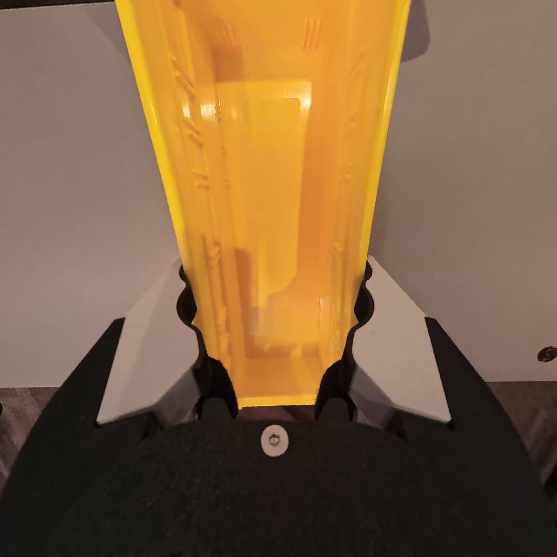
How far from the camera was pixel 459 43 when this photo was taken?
0.276m

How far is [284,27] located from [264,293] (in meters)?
0.210

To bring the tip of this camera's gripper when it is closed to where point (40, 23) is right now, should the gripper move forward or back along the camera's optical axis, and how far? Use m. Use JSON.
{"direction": "forward", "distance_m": 0.127}

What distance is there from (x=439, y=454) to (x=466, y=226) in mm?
404

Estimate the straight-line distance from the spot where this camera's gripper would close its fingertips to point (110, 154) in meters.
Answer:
0.336

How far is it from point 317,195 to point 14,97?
426 millimetres

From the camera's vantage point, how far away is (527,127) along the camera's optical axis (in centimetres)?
30.4

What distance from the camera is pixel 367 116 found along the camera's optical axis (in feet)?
0.379

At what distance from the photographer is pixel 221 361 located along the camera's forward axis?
18.2 centimetres

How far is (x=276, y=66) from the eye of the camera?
0.179 meters

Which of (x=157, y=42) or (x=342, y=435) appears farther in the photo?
(x=157, y=42)

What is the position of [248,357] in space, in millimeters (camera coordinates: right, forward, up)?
(-34, 264, -89)

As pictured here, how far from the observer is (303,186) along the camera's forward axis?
0.210 meters

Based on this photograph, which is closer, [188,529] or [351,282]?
[188,529]

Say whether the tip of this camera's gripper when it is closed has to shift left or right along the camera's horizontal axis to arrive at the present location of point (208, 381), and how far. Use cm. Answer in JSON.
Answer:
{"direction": "left", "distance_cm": 2.4}

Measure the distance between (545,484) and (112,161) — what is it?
2804 mm

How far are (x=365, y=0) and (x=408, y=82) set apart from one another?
0.243 metres

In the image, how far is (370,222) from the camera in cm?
11.7

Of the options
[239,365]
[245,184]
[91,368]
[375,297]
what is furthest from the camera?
[239,365]

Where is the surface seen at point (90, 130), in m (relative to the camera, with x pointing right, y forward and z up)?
(-0.257, 0.319, 0.201)

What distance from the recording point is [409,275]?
14.99 inches

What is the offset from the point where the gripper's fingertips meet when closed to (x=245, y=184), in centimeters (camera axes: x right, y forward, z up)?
(-3.0, 5.7, 7.0)

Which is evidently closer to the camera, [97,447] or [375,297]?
[97,447]

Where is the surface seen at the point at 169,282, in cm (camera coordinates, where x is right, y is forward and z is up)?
(-4.9, 10.6, -0.2)

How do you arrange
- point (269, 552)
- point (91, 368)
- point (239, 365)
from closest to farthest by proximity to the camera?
point (269, 552) → point (91, 368) → point (239, 365)

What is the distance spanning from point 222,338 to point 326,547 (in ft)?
0.512

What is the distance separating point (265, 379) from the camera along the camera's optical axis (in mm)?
237
